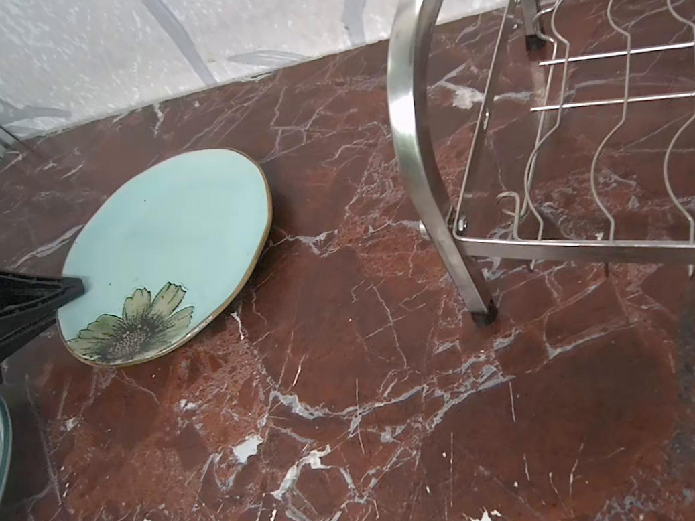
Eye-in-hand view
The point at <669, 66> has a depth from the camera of twenty-nine centimetres.
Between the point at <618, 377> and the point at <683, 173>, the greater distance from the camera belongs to the point at <683, 173>.
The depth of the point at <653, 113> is twenty-eight centimetres.
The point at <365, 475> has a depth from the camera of twenty-five centimetres.
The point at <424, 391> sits twenty-six centimetres from the camera.
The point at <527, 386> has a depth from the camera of twenty-three centimetres.
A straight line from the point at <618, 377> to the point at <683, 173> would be thirteen centimetres long.
